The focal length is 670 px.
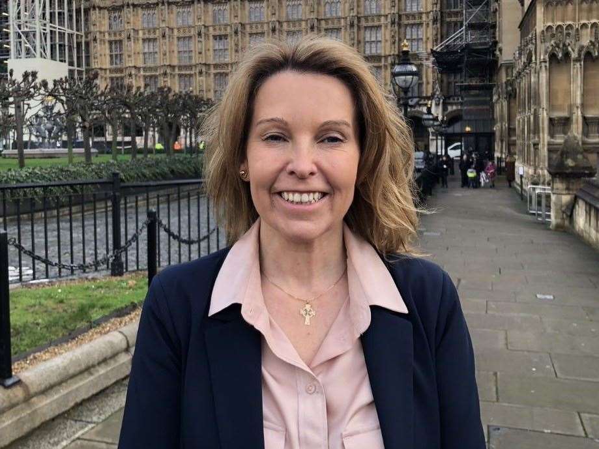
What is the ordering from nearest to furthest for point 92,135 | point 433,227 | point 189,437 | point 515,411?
point 189,437 → point 515,411 → point 433,227 → point 92,135

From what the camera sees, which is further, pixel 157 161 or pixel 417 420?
pixel 157 161

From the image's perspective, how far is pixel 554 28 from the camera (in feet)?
61.3

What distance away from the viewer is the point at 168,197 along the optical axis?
7481mm

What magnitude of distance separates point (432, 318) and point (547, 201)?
683 inches

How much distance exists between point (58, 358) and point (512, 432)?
8.55ft

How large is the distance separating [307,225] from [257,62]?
41 cm

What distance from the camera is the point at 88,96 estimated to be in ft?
89.1

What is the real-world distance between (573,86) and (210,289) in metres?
19.1

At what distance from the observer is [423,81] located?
57.5 meters

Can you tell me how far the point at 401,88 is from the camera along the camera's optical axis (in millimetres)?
14799

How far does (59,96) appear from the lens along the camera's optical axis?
90.7 ft

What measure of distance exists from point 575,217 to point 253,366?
12.4 metres

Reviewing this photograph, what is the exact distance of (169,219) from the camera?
7298mm

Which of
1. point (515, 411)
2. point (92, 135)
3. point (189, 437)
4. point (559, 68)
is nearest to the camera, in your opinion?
point (189, 437)

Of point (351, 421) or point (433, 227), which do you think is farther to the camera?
point (433, 227)

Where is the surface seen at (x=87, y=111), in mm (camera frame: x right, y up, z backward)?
(-8494, 4521, -26935)

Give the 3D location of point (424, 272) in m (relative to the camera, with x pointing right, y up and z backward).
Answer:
(0.31, -0.12, -1.66)

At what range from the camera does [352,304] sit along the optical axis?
5.23 feet

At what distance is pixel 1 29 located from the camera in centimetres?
6428

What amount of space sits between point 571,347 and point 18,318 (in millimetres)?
4423

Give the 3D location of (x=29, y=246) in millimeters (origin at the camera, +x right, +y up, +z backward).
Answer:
(-4127, -328, -10242)
